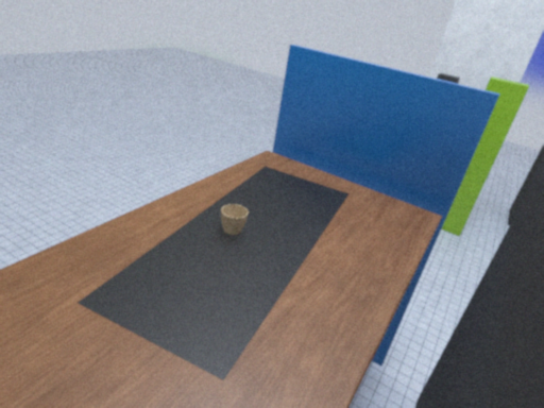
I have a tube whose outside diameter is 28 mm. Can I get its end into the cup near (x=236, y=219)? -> Yes
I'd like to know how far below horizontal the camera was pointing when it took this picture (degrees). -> 29
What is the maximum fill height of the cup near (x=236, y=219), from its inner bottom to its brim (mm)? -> 44
